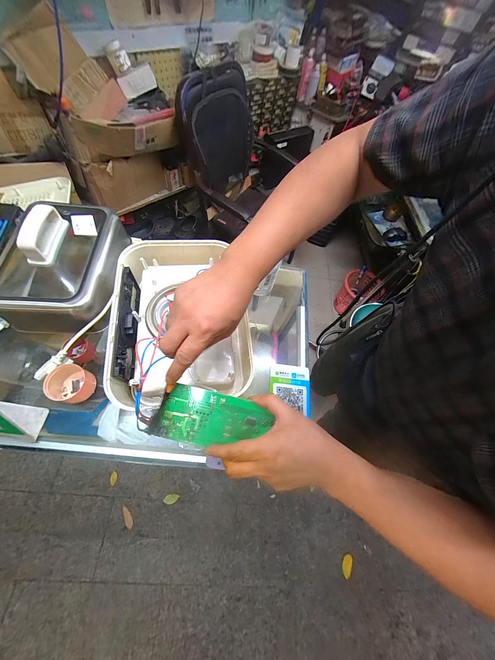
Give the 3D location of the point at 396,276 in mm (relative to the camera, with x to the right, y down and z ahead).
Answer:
(765, -275, 1176)

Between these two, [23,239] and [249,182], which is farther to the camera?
[249,182]

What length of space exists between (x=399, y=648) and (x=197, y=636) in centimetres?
93.9

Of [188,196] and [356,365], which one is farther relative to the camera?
[188,196]

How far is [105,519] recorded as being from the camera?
1131 millimetres

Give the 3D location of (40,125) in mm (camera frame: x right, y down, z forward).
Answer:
(-767, -757, 849)

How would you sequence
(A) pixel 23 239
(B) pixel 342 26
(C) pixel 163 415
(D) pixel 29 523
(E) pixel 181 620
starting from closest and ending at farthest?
(C) pixel 163 415 → (A) pixel 23 239 → (E) pixel 181 620 → (D) pixel 29 523 → (B) pixel 342 26

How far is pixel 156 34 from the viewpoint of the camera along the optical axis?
106.2 centimetres

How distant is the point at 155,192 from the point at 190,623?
2.070 metres

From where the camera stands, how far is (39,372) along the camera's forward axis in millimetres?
420

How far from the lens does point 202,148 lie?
4.066 ft

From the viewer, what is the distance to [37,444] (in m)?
0.409

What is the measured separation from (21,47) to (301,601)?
241.6 cm

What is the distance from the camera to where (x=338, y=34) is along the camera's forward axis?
4.246 feet

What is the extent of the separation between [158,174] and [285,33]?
1.175 meters

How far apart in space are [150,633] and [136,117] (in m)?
2.173

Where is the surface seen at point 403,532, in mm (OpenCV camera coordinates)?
(171, 221, 251)

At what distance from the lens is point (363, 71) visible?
4.454 ft

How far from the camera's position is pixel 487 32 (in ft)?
3.578

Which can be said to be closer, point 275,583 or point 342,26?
point 275,583

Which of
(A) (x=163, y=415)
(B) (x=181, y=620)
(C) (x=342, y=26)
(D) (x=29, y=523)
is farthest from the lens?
(C) (x=342, y=26)

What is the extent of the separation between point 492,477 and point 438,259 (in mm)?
229

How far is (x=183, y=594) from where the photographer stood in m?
1.042
